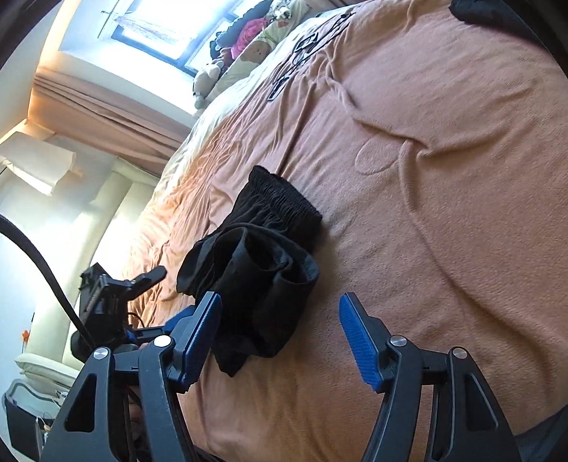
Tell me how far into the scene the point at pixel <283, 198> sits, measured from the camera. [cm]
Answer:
25.4
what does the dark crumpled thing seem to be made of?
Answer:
soft fabric
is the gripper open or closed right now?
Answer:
it's open, with a gap between its two jaws.
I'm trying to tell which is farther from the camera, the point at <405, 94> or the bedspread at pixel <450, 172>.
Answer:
point at <405, 94>
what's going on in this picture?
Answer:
a black gripper is reaching over a bed where a crumpled dark piece of clothing is lying on the cover.
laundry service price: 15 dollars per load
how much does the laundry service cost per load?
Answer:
it costs 15 dollars per load.
